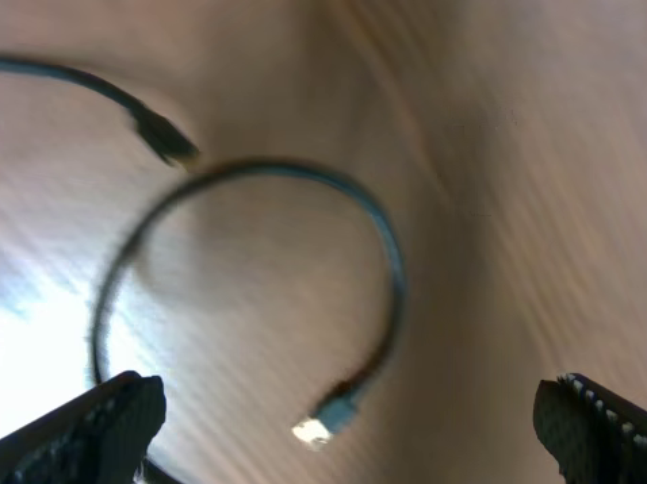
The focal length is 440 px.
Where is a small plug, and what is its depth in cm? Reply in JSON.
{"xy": [316, 430], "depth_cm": 24.6}
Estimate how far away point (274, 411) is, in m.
0.24
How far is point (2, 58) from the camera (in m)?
0.17
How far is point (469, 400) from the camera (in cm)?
28.4
